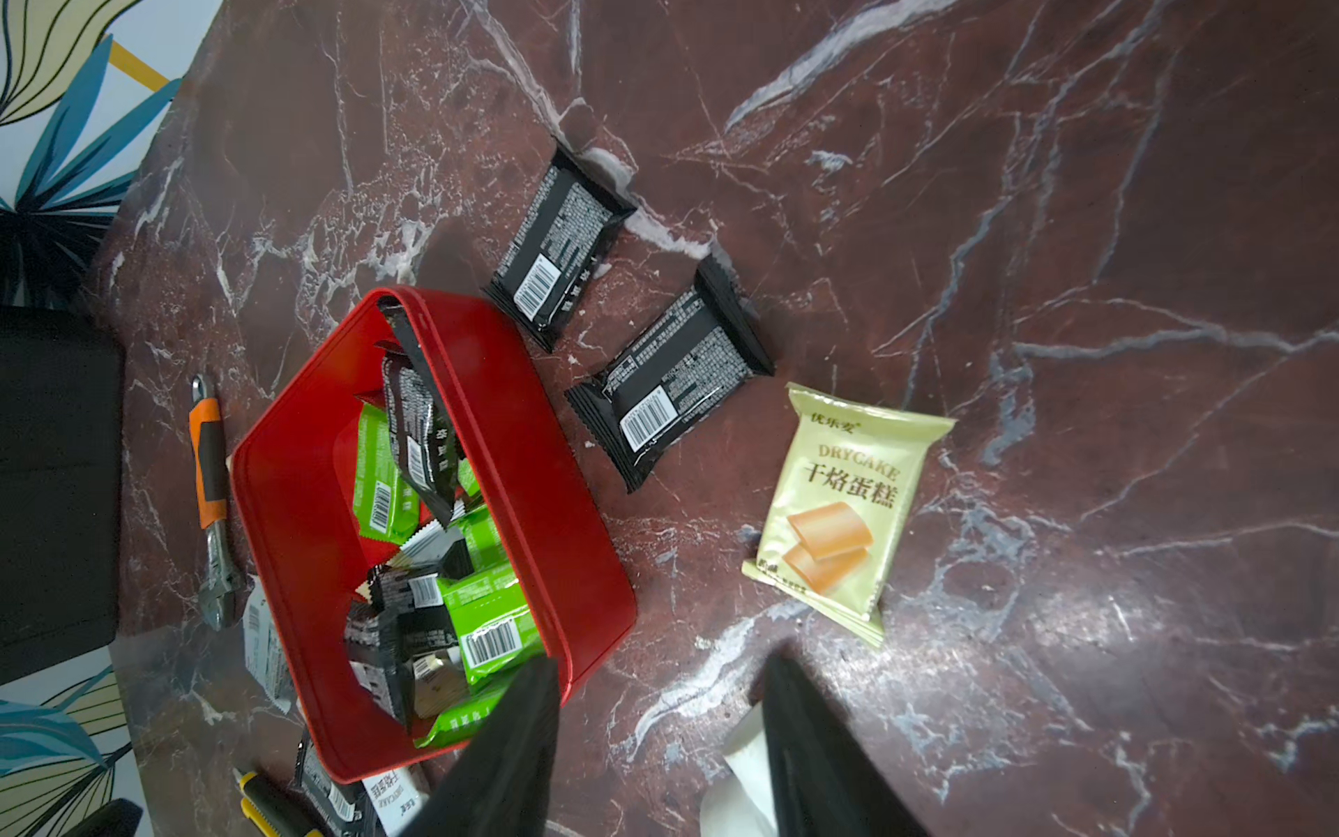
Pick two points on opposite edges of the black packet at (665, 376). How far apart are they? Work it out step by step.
Real size ≈ 8.4 cm
Edge pixels: (595, 437), (743, 311)
Apparent size = √((743 - 595)² + (437 - 311)²) = 194 px
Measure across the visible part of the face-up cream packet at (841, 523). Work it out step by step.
Real size ≈ 7.4 cm
Edge pixels: (820, 611), (870, 406)
Apparent size = √((870 - 820)² + (611 - 406)²) = 211 px
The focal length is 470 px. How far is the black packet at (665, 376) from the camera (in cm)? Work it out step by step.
Depth = focal length · real size / apparent size = 470 · 8.4 / 194 = 20.4 cm
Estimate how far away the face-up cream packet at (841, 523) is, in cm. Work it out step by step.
Depth = focal length · real size / apparent size = 470 · 7.4 / 211 = 16.5 cm
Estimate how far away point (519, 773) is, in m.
0.07
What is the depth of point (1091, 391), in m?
0.15
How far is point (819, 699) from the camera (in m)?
0.08
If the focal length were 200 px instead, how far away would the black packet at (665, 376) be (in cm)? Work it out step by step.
Depth = focal length · real size / apparent size = 200 · 8.4 / 194 = 8.7 cm
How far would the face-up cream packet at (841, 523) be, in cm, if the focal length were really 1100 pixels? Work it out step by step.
Depth = focal length · real size / apparent size = 1100 · 7.4 / 211 = 38.6 cm
